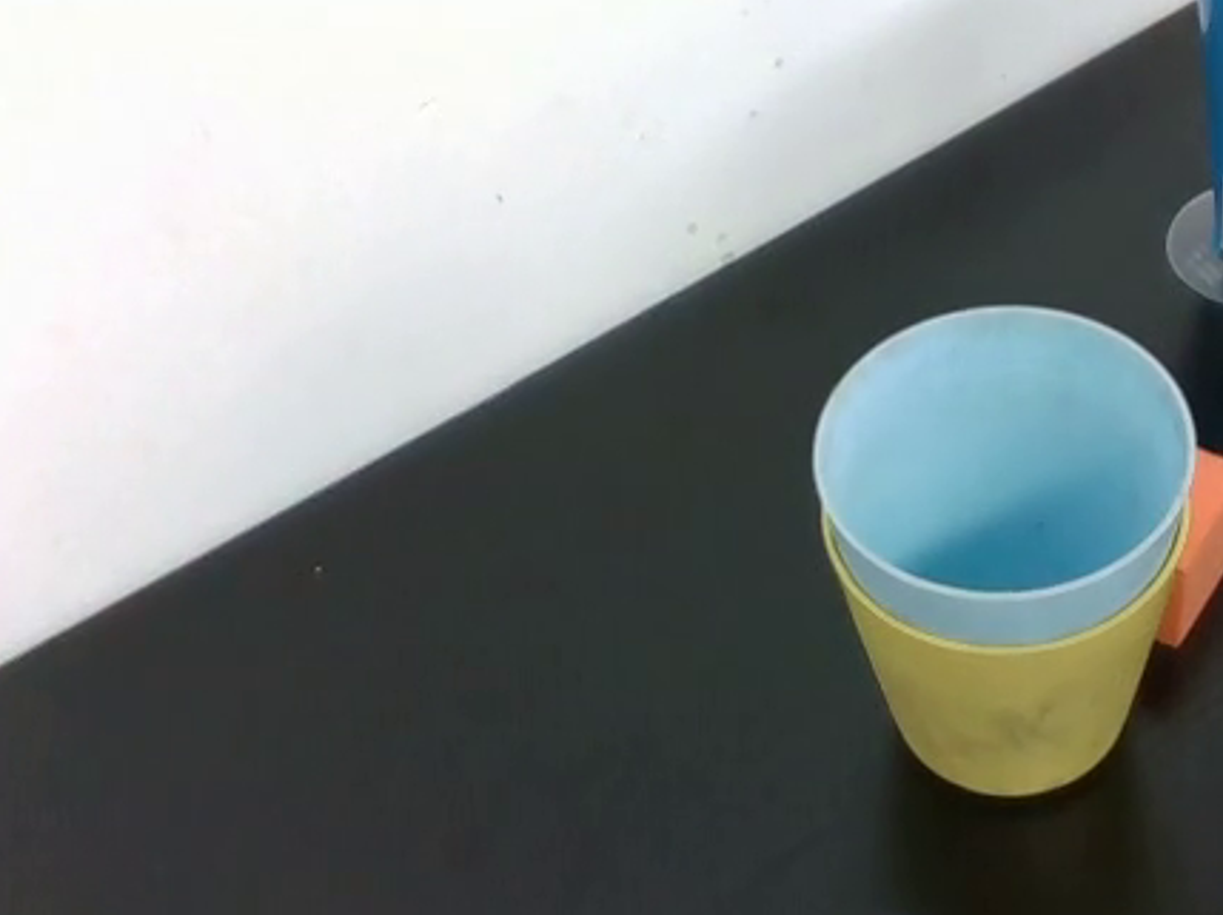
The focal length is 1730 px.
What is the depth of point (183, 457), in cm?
49.0
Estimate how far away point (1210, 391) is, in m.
0.510
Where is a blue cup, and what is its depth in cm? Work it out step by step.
Position in the image: (1007, 446)
Opposite edges: (833, 530), (1190, 418)
Span in pixels = √((1190 - 833)² + (530 - 418)²) = 374 px
Real span ≈ 7.7 cm
Depth = focal length × real span / span in pixels = 1730 × 7.7 / 374 = 35.6 cm
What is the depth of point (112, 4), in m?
0.395
